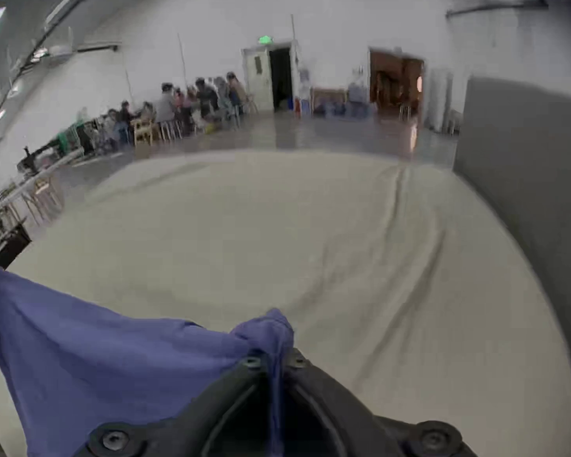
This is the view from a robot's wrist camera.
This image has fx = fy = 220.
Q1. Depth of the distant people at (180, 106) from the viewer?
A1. about 400 centimetres

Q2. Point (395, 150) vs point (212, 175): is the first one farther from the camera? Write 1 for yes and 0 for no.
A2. 1

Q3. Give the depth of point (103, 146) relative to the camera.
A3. about 471 centimetres

